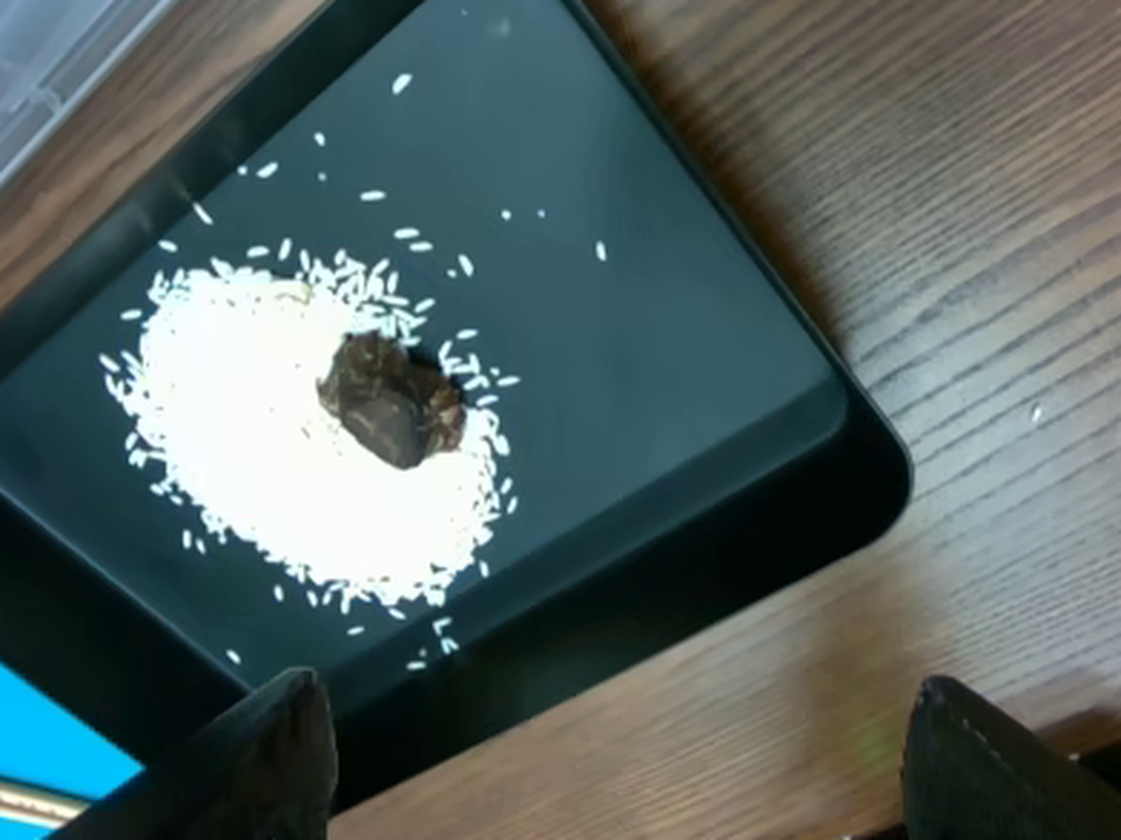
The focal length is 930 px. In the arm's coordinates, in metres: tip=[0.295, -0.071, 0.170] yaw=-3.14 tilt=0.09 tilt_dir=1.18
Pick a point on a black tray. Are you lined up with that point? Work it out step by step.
Black tray: pixel (689, 385)
Going straight down, the gripper lands at: (641, 191)
Offset right in the image ≈ 0.016 m
Offset up in the image ≈ -0.059 m
Image right, in the arm's axes = (cos(yaw), sin(yaw)) = (cos(-3.14), sin(-3.14)) = (-1.000, -0.002)
Image up, in the arm's axes = (-sin(yaw), cos(yaw)) = (0.002, -1.000)
Move = offset right * image right + offset up * image up = 0.016 * (-1.000, -0.002) + (-0.059) * (0.002, -1.000) = (-0.016, 0.059) m
Target = tip + move = (0.295, -0.071) + (-0.016, 0.059) = (0.279, -0.012) m
Distance to move = sqrt((-0.016)^2 + 0.059^2) = 0.061 m
Lined up (within 0.02 m)? 0.061 >= 0.02, so no
